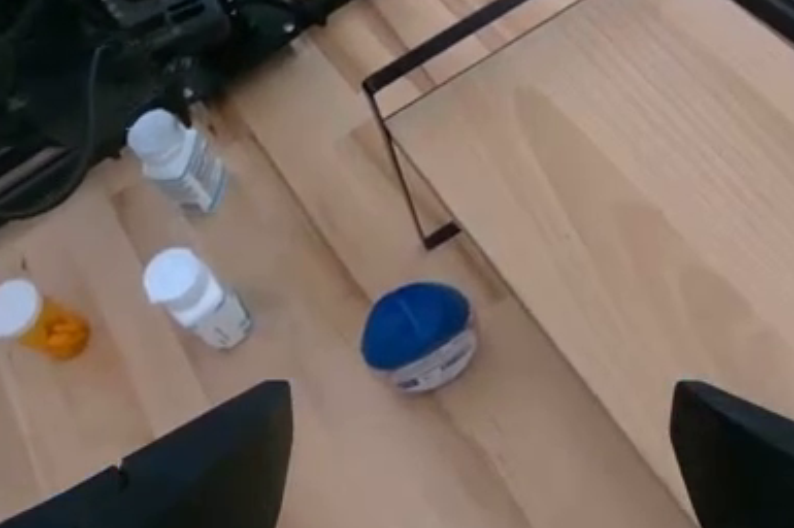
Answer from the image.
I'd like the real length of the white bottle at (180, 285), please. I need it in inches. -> 3.5 inches
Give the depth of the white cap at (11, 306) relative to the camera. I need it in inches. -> 18.8 inches
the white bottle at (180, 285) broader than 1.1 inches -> yep
